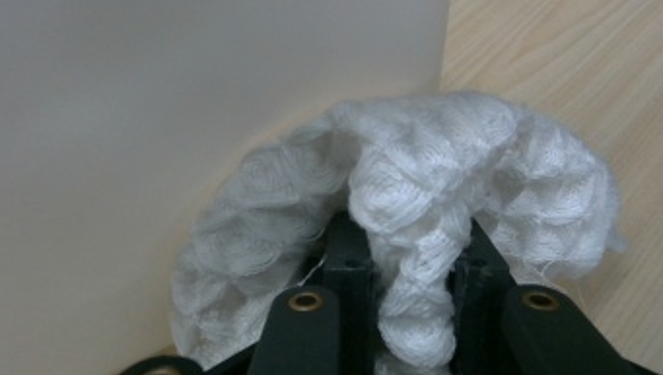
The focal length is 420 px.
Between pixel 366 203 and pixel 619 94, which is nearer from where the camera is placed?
pixel 366 203

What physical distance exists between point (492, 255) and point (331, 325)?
35 mm

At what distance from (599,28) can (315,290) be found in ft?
0.721

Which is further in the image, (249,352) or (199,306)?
(199,306)

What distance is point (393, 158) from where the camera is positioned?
0.267 ft

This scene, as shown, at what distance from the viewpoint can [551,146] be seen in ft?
0.306

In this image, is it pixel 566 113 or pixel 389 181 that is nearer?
pixel 389 181

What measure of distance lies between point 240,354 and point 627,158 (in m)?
0.173

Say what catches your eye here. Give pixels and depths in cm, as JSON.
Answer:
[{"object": "white knitted cloth", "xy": [438, 187], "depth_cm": 8.0}, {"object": "counter", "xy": [634, 88], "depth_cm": 18.5}]

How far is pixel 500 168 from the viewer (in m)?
0.092

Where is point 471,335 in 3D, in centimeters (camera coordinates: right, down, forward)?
(2.6, 2.7, 7.5)

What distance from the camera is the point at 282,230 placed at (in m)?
0.094

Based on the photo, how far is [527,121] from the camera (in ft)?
0.302

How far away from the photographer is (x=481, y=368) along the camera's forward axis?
7.5 centimetres

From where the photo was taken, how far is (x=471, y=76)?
20.4 cm

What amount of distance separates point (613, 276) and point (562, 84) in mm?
96

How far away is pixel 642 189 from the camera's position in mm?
157

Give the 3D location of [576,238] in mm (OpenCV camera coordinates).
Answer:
(60, 12, 97)
